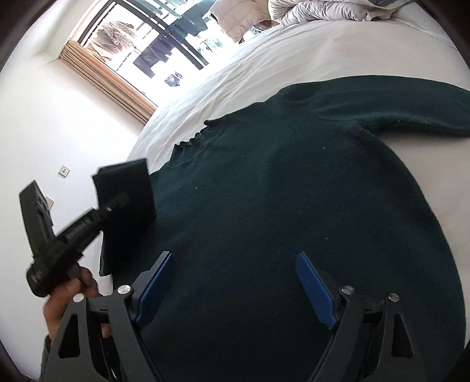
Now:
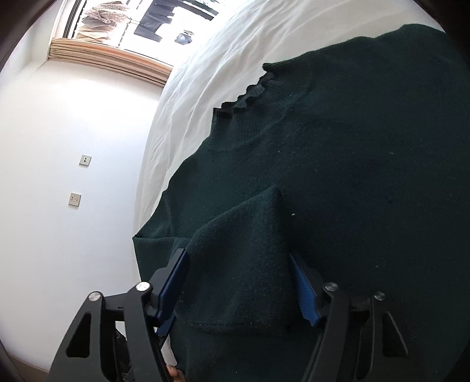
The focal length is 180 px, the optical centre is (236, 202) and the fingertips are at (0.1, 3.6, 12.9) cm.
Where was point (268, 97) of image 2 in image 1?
[202, 139]
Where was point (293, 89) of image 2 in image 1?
[214, 134]
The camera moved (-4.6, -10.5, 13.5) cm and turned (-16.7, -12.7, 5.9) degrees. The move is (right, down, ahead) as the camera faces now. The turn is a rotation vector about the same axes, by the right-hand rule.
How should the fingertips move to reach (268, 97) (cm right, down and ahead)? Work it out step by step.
Same point in image 1: (202, 139)
Lens distortion: too large to triangulate
Depth by eye ≈ 14.9 cm
Right of the camera ≈ 3.1 cm
Down from the camera ≈ -10.0 cm
Offset = (right, down, depth) - fingertips = (3.1, -10.0, 14.9) - (0.1, 3.6, 12.9) = (3.0, -13.6, 2.0) cm
Would the fingertips close on that exact spot? no
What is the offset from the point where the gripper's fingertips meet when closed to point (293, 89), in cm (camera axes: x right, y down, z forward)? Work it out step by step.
Same point in image 1: (214, 134)
Lens distortion: too large to triangulate
Depth by eye ≈ 13.1 cm
Right of the camera ≈ 5.1 cm
Down from the camera ≈ -10.1 cm
Offset = (right, down, depth) - fingertips = (5.1, -10.1, 13.1) - (0.1, 3.6, 12.9) = (5.0, -13.7, 0.2) cm
Would the fingertips close on that exact spot? no
